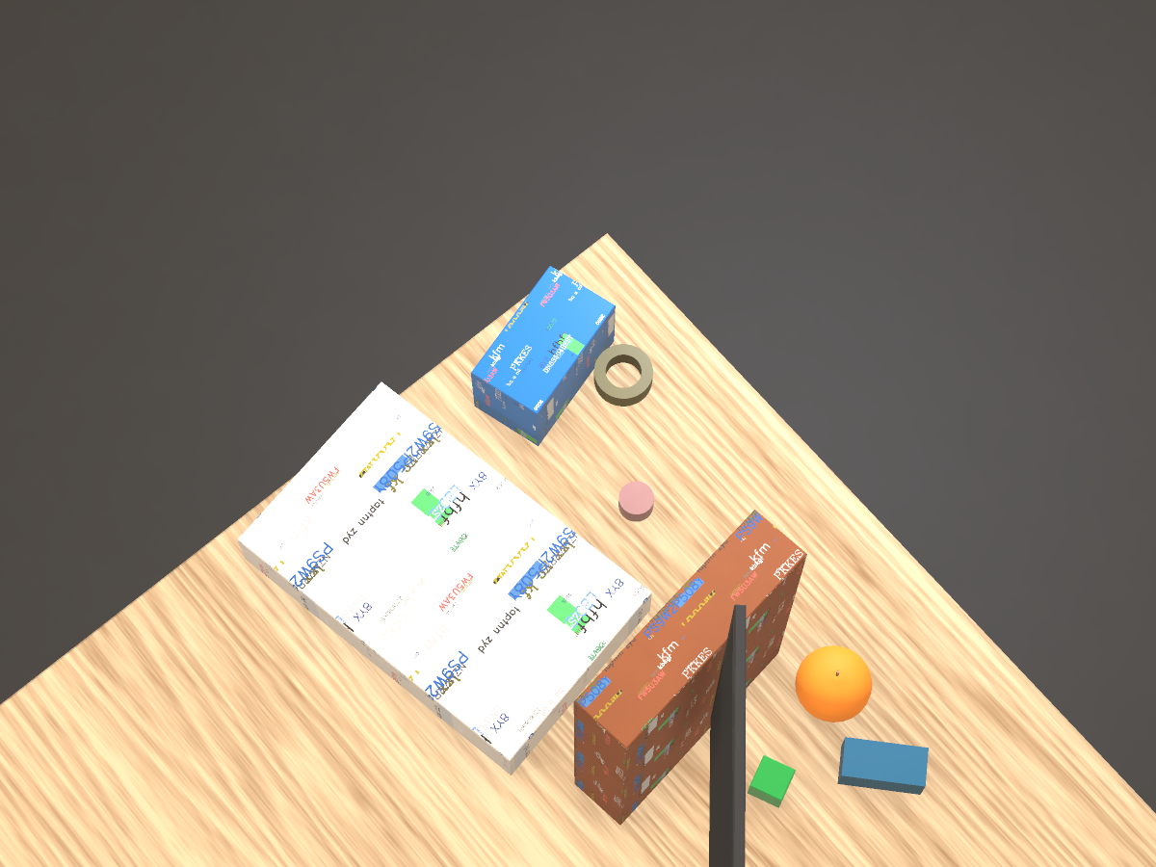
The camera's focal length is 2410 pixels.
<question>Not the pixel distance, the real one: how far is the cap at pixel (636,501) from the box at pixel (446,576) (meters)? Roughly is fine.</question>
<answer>0.2 m</answer>
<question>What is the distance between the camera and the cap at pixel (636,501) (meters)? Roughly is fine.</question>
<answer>2.1 m</answer>
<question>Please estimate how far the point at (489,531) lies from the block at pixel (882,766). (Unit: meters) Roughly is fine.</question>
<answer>0.4 m</answer>
